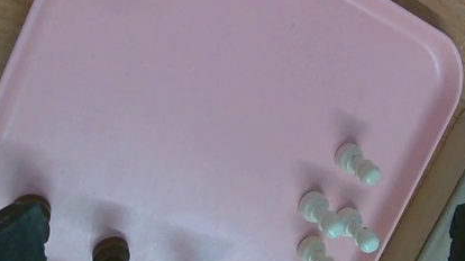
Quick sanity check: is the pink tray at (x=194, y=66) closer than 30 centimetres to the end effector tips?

Yes

